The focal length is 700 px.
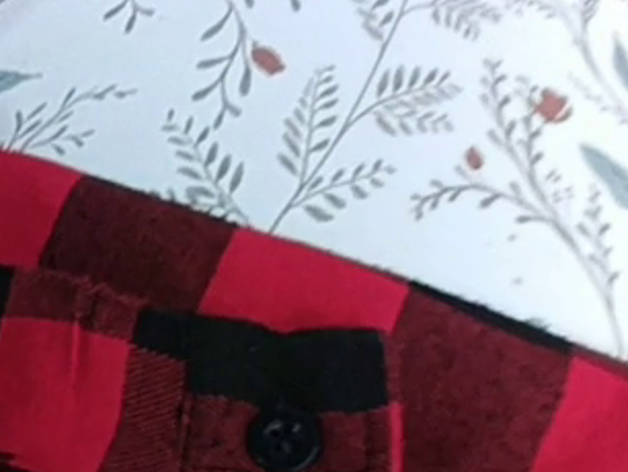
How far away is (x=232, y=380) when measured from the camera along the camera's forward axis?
0.422 feet

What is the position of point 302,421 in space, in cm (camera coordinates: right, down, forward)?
(-0.2, 3.4, 12.5)

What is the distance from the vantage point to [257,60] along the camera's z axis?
0.607 ft

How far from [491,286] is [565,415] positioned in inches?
1.45

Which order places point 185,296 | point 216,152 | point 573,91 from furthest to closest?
point 573,91 → point 216,152 → point 185,296

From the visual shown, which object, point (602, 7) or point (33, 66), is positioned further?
point (602, 7)

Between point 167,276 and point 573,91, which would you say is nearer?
point 167,276

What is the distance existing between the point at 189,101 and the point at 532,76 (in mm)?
96

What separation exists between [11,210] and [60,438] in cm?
5.6

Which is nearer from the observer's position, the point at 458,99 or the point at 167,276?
the point at 167,276

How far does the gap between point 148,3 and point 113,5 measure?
1.0 centimetres

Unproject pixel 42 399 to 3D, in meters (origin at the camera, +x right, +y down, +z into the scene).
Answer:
(-0.052, 0.032, 0.126)

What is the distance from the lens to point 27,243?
147mm

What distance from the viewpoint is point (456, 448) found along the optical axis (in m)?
0.14

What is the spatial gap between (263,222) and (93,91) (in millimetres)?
60

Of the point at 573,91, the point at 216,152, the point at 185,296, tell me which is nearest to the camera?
the point at 185,296

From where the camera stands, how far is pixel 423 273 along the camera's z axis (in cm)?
16.2

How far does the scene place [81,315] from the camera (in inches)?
5.21

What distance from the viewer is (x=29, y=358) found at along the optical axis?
0.424 ft

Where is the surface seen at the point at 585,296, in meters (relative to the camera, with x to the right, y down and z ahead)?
(0.067, 0.014, 0.164)

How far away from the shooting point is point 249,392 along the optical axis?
12.8 centimetres

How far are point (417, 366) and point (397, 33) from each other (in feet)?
0.32

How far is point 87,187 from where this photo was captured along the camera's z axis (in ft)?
0.50
